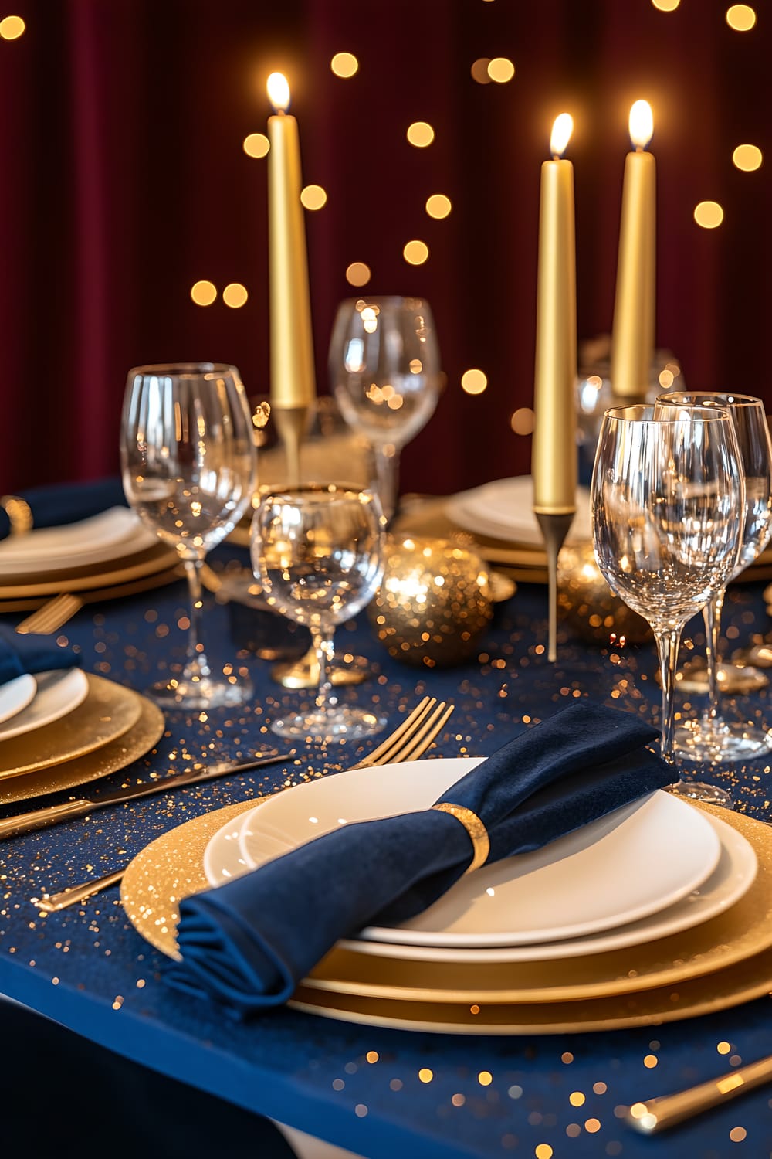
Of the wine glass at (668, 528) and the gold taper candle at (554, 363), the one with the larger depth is the gold taper candle.
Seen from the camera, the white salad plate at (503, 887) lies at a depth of 89.7 cm.
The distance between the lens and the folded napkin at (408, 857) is 86.4 cm.
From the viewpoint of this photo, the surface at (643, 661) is 131.7 cm away.
